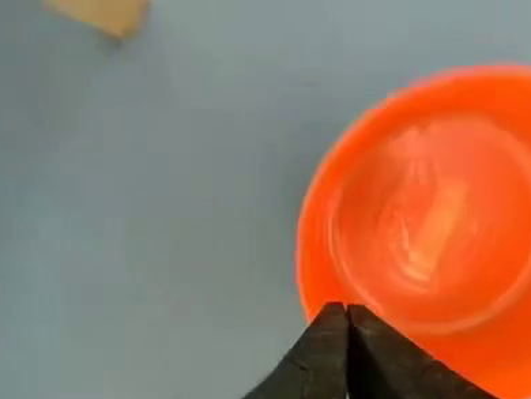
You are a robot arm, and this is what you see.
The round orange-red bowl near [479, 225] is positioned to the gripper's right.
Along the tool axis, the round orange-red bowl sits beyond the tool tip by 0.068 metres.
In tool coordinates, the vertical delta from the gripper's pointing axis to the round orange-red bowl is 0.004 metres up.
